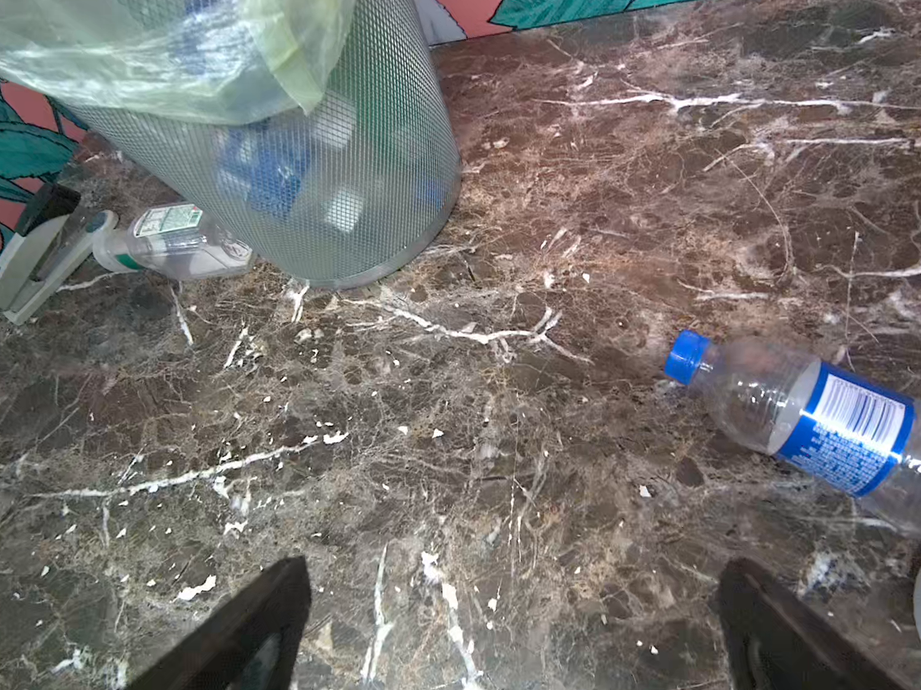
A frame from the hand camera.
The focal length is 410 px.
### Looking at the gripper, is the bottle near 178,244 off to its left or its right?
left

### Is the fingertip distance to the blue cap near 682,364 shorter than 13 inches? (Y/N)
Y

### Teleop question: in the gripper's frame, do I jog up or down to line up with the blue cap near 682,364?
down

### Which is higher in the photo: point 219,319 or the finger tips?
point 219,319

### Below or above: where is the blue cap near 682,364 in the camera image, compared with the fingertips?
above

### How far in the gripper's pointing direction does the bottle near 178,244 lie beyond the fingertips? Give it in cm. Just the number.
31.8

